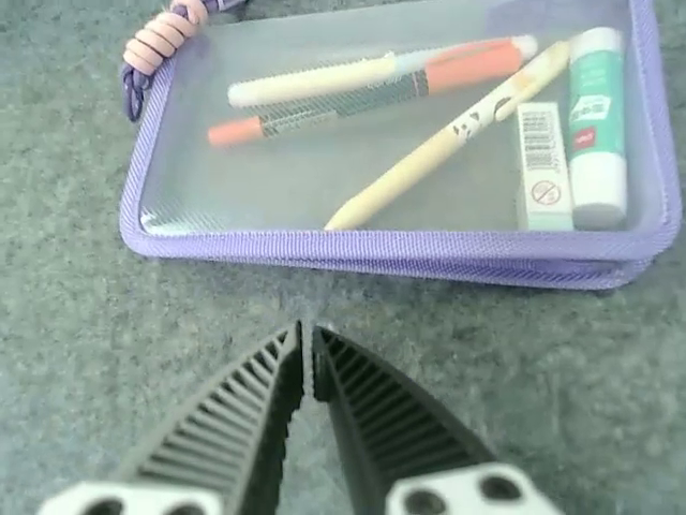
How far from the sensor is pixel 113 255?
0.216 meters

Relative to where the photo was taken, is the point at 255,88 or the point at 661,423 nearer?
the point at 661,423

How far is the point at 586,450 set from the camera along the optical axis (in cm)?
15.6

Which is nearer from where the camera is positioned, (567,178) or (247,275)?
(567,178)

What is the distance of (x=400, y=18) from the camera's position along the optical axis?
252 mm

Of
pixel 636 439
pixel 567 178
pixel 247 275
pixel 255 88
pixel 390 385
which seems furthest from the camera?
pixel 255 88

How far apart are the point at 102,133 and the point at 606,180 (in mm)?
233

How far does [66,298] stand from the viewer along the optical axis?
0.690 feet

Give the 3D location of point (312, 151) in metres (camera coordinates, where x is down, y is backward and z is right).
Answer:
(-0.049, -0.224, -0.013)

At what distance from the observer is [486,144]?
0.692ft

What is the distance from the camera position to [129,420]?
18.4cm

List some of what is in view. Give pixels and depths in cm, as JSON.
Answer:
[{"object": "eraser", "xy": [542, 165], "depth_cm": 18.4}, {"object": "yellow pencil", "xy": [450, 134], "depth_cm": 20.8}, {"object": "green glue stick", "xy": [596, 118], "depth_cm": 18.4}]

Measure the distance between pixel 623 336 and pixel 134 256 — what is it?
0.196m

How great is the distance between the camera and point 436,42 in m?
0.240

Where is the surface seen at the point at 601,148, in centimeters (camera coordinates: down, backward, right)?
(-4.0, -17.8, 9.6)

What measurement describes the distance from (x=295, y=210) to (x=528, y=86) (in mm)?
111

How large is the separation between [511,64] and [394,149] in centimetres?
6.1

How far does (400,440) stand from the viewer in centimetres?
9.0
